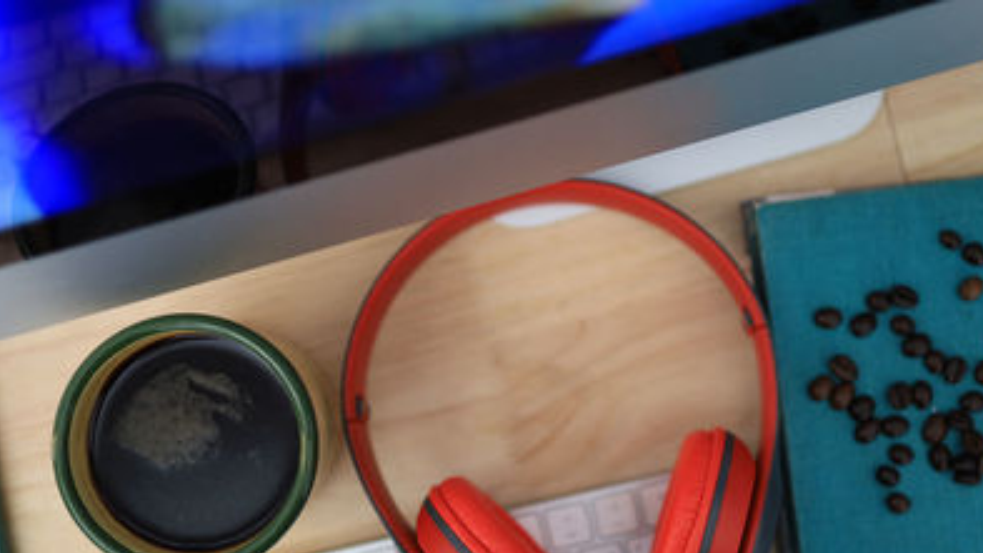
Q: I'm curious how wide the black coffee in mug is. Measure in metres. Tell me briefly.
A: Something like 0.073 m.
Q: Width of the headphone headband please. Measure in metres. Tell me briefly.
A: About 0.150 m across.
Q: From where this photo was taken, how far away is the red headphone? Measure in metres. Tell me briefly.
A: Approximately 0.340 m.
